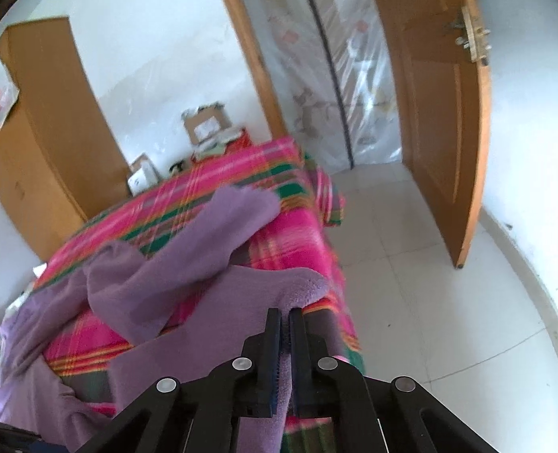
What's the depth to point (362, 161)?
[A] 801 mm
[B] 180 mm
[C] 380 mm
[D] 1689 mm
[D] 1689 mm

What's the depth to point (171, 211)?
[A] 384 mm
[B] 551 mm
[A] 384 mm

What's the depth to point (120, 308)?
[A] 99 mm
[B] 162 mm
[B] 162 mm

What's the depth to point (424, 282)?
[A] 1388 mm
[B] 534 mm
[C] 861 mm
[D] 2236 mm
[C] 861 mm

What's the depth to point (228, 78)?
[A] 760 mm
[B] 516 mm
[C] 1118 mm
[C] 1118 mm

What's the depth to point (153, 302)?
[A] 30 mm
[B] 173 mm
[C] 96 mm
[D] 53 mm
[B] 173 mm

